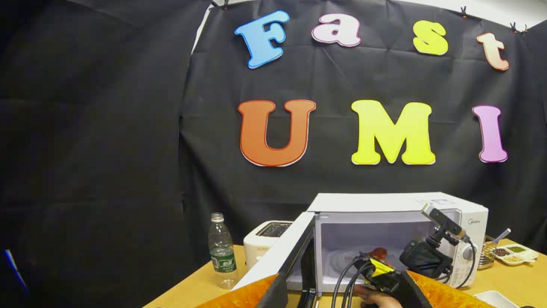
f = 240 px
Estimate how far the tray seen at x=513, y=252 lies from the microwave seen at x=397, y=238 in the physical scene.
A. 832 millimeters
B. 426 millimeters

B

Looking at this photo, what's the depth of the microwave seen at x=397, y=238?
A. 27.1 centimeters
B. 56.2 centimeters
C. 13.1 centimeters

B

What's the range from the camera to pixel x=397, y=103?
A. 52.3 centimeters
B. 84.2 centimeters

B

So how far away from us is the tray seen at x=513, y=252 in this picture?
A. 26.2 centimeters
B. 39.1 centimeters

B

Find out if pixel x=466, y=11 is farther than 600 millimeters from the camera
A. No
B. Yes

B

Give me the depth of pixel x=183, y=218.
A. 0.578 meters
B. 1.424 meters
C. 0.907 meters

C

